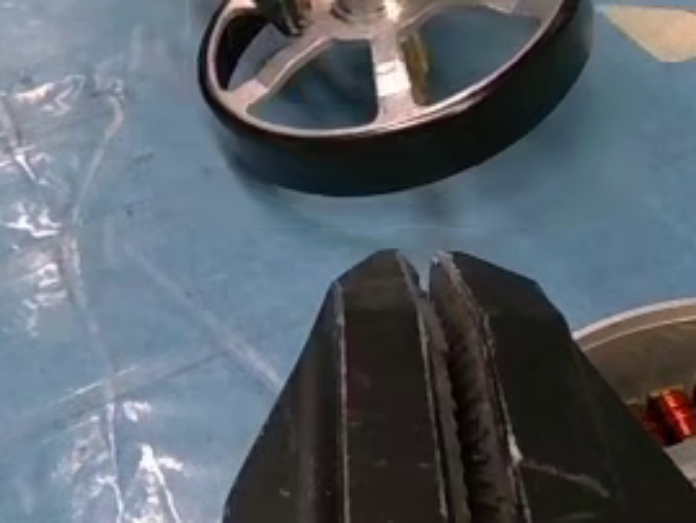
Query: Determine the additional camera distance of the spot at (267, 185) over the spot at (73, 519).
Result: 2.0 inches
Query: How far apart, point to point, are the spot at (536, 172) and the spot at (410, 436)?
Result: 6.1 inches
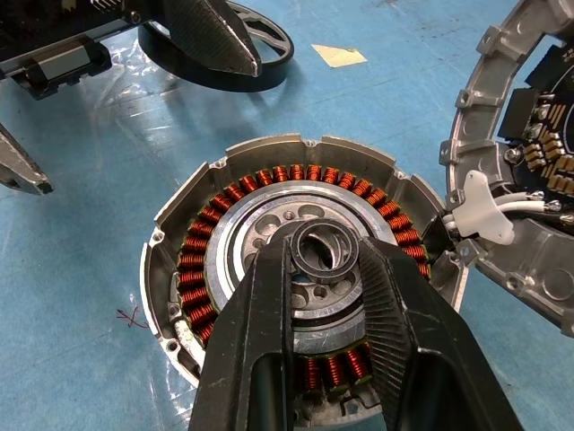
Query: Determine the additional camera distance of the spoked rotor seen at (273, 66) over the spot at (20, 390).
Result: 2.8 inches
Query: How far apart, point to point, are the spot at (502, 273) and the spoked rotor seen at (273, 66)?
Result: 5.9 inches
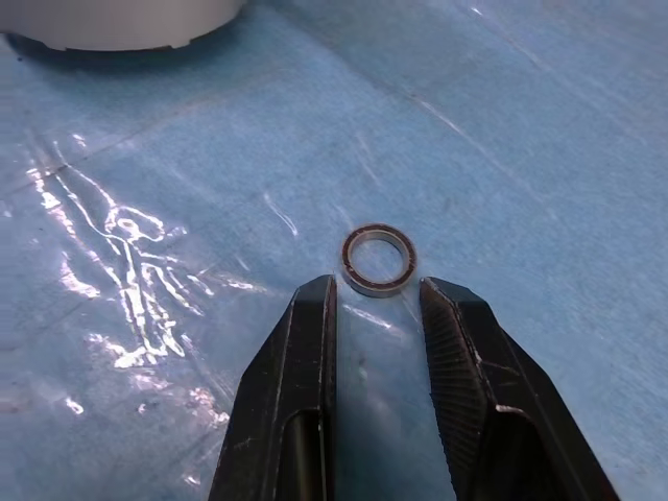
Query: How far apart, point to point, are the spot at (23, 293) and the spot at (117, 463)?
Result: 2.0 inches
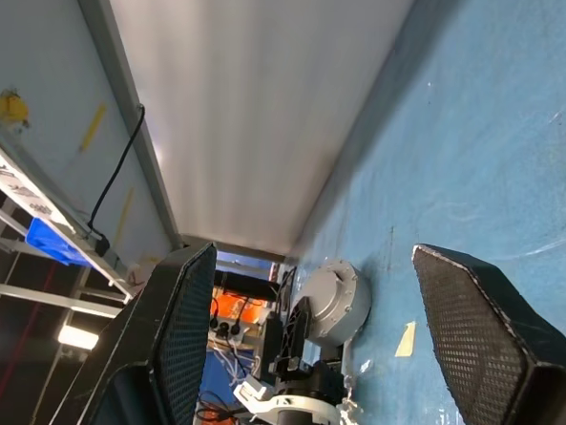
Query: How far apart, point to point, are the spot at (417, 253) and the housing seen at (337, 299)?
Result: 11.9 inches
